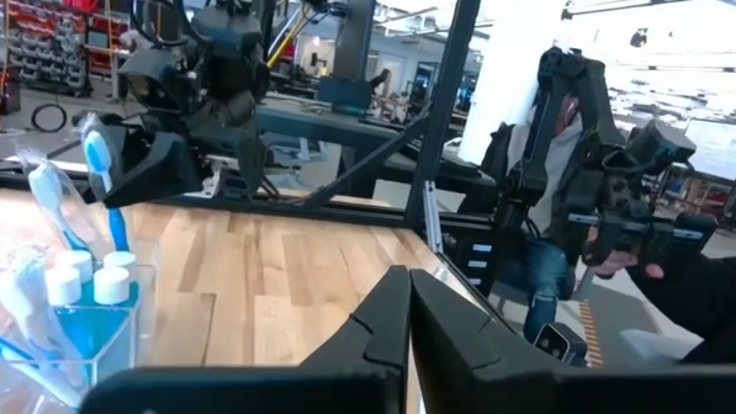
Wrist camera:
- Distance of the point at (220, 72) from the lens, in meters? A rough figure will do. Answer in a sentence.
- The camera sees the point at (220, 72) at a depth of 0.34 m.
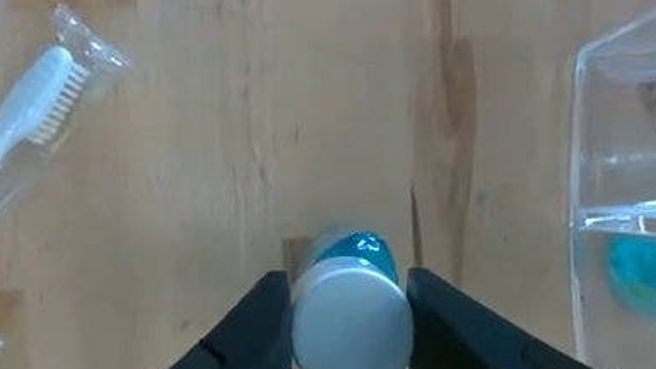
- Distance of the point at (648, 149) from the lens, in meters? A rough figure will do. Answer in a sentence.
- The camera sees the point at (648, 149) at a depth of 0.19 m.
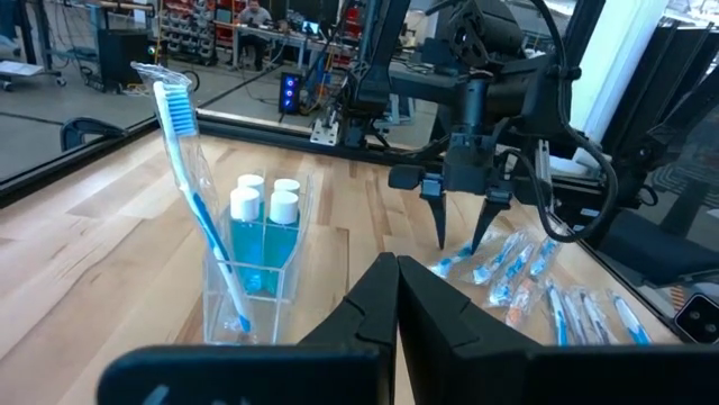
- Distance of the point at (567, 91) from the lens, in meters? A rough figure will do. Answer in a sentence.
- The camera sees the point at (567, 91) at a depth of 0.35 m.
